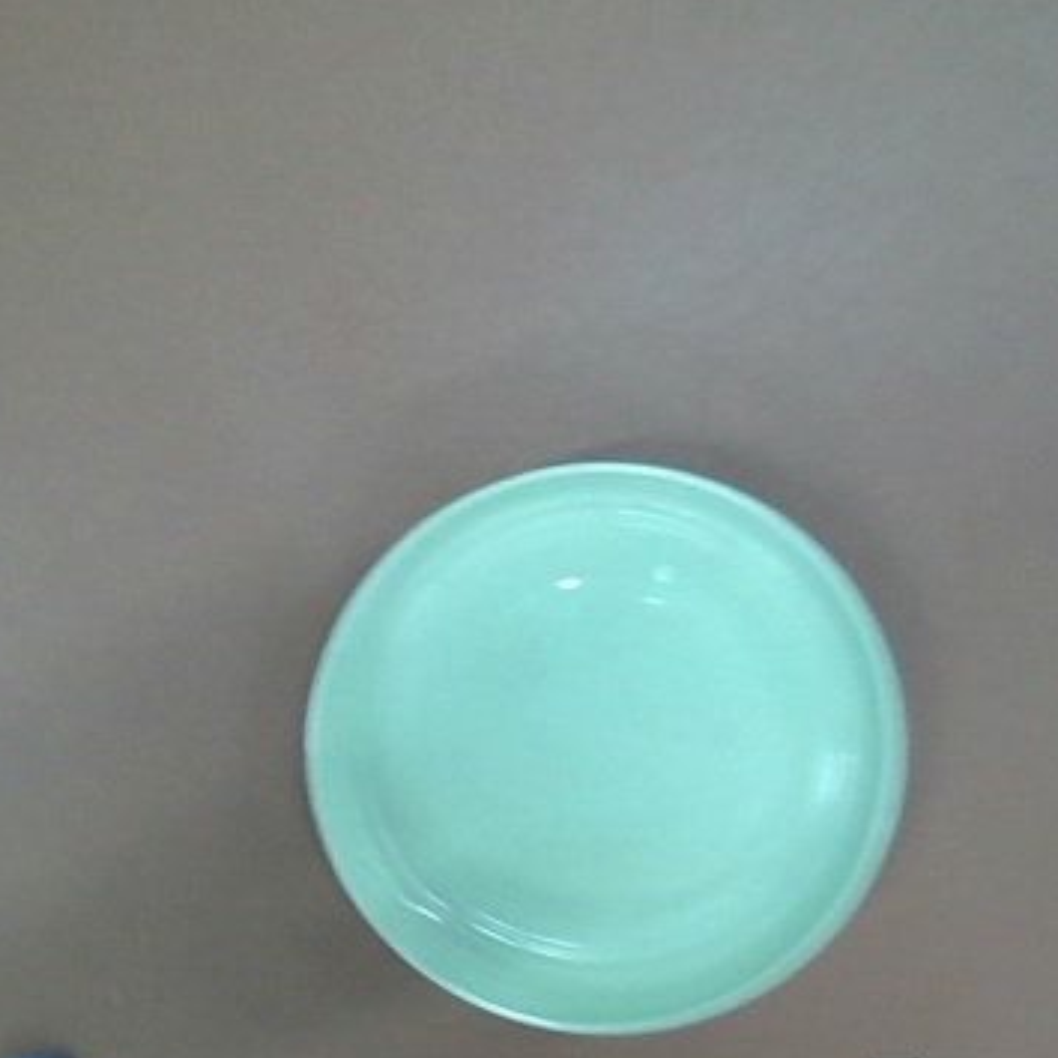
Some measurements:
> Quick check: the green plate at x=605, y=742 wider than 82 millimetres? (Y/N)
Y.
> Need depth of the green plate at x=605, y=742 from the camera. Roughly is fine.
41 centimetres.
